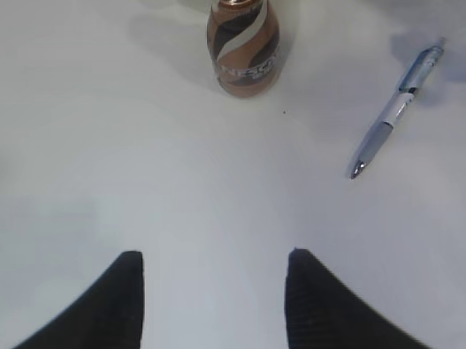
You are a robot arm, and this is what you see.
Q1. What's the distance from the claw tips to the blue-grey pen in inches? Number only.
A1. 12.9

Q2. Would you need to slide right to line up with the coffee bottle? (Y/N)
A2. Y

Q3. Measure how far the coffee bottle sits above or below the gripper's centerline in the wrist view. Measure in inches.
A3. up 2.1

